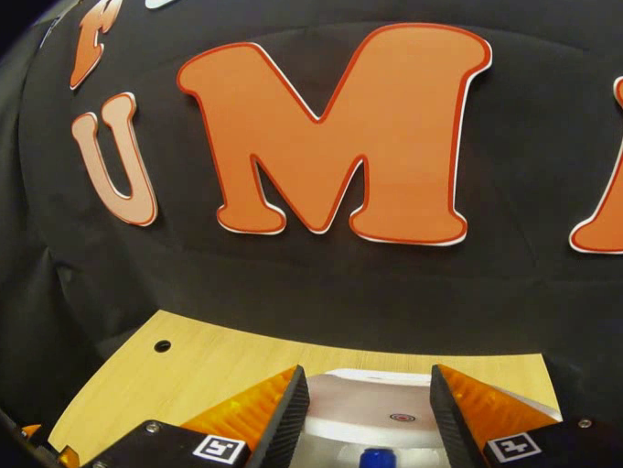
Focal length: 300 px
Input: In terms of distance from the camera, does the spot at pixel [383, 172] exceed the spot at pixel [246, 346]? Reply YES or NO.
Output: NO.
Input: In terms of distance from the camera, does the spot at pixel [244, 66] exceed the spot at pixel [467, 269]? Reply YES or NO.
Output: NO.
Input: In terms of distance from the camera, does the spot at pixel [398, 338] exceed the spot at pixel [488, 130]? Reply YES or NO.
Output: YES.
Input: How far away from the viewer does the spot at pixel [424, 259] sit? Don't use digits.
Output: Thirty-five centimetres.
Input: What's the distance between the spot at pixel [244, 66] and the spot at pixel [467, 269]? Don't use digits.
Output: Thirty-nine centimetres.
Input: Using depth, how far is the spot at pixel [398, 338] from the spot at pixel [383, 172]? Don't use digits.
Output: Thirty-six centimetres.
